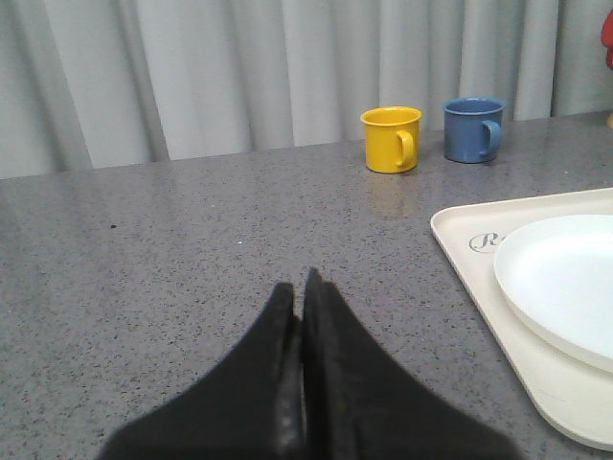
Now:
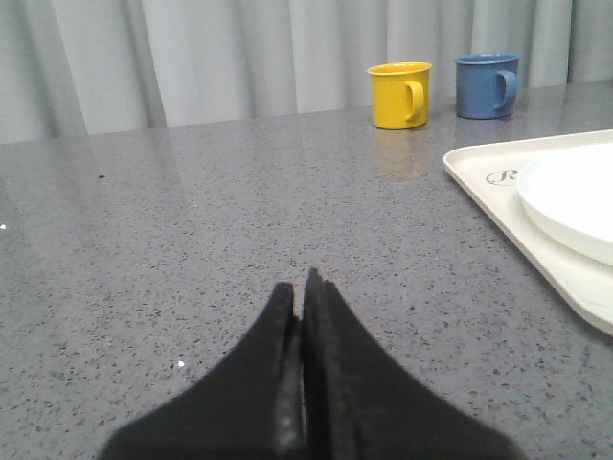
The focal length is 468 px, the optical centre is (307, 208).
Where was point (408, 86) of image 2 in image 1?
[399, 136]
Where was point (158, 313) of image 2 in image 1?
hidden
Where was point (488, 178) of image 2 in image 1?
[471, 243]
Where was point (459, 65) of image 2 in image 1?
[447, 113]
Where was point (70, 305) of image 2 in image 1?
[100, 384]
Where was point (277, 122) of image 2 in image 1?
[275, 156]
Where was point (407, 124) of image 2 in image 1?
[398, 169]
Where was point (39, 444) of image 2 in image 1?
out of view
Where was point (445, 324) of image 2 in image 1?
hidden
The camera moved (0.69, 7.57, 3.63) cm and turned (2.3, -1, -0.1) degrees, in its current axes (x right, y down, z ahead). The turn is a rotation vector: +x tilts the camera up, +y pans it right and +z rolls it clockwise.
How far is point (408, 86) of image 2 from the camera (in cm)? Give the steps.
Match in image 1: (399, 136)
Lens distortion: small
With the camera's turn undone = (399, 136) rotated by (-2.3, 1, 0.1) degrees = (407, 155)
Disparity in y = 155 - 86 = 69 px
Pixels from centre = 155 - 208 = -53 px
Depth = (focal length * move down - pixels from centre * move ahead) / disparity = (468 * 7.57 - (-53) * 3.63) / 69 = (3542.76 - (-192.39)) / 69 = 3735.15 / 69 = 54.1 cm
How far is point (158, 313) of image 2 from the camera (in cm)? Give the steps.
Match in image 1: hidden, so can't triangulate
Depth by eye: about 27.1 cm
